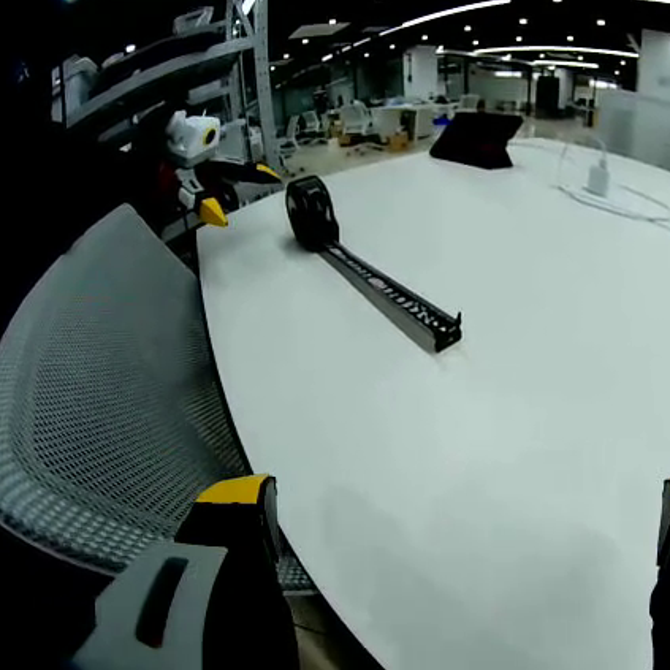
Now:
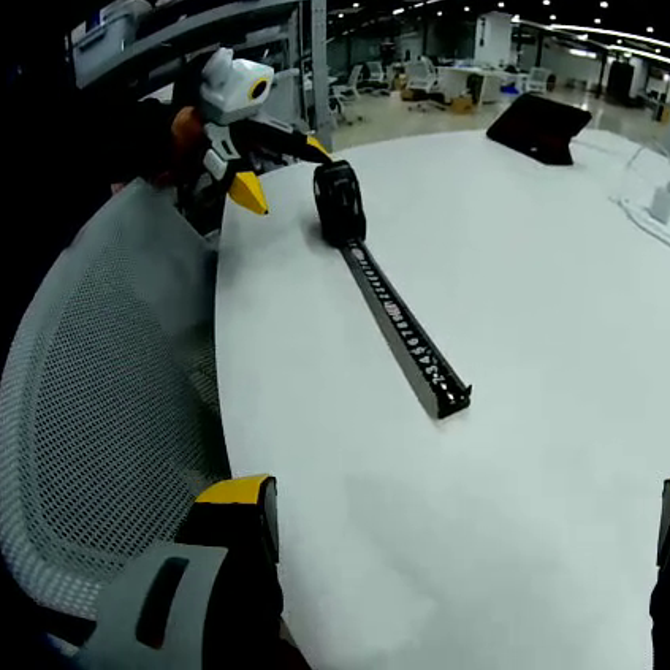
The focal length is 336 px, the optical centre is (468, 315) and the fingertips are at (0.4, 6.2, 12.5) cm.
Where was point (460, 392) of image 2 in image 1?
[450, 324]
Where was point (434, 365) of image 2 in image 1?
[423, 311]
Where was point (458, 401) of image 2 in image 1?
[451, 333]
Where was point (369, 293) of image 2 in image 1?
[353, 277]
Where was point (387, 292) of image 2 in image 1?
[368, 272]
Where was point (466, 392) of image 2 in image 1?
[456, 323]
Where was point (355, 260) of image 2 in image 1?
[334, 257]
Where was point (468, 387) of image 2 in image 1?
[456, 318]
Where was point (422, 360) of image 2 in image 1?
[412, 310]
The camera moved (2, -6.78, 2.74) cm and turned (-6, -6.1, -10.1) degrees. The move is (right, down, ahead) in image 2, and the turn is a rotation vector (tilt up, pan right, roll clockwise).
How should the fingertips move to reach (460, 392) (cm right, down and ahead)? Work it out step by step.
Match in image 1: (450, 324)
Lens distortion: small
Without the rotation = (450, 324) rotated by (6, 6.1, 10.1) degrees = (487, 289)
Disparity in y = 289 − 392 = -103 px
Pixels from centre = 289 − 315 = -26 px
Depth = (focal length × move down − pixels from centre × move ahead) / disparity = (336 × (-6.78) − (-26) × 2.74) / (-103) = (-2278.08 − (-71.24)) / (-103) = -2206.84 / (-103) = 21.4 cm
Right of the camera = (x − centre x) × depth / focal length = (460 − 468) × 21.4 / 336 = -0.5 cm
Down from the camera = (y − centre y) × depth / focal length = (392 − 315) × 21.4 / 336 = 4.9 cm
Offset = (right, down, depth) − fingertips = (-0.5, 4.9, 21.4) − (0.4, 6.2, 12.5) = (-0.9, -1.3, 8.9) cm
Between the fingers? no
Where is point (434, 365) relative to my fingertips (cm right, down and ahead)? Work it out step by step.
Match in image 1: (423, 311)
Lens distortion: small
Without the rotation = (423, 311) rotated by (6, 6.1, 10.1) degrees = (463, 271)
Disparity in y = 271 − 365 = -94 px
Pixels from centre = 271 − 315 = -44 px
Depth = (focal length × move down − pixels from centre × move ahead) / disparity = (336 × (-6.78) − (-44) × 2.74) / (-94) = (-2278.08 − (-120.56)) / (-94) = -2157.52 / (-94) = 23.0 cm
Right of the camera = (x − centre x) × depth / focal length = (434 − 468) × 23.0 / 336 = -2.3 cm
Down from the camera = (y − centre y) × depth / focal length = (365 − 315) × 23.0 / 336 = 3.4 cm
Offset = (right, down, depth) − fingertips = (-2.3, 3.4, 23.0) − (0.4, 6.2, 12.5) = (-2.7, -2.8, 10.5) cm
Between the fingers? no
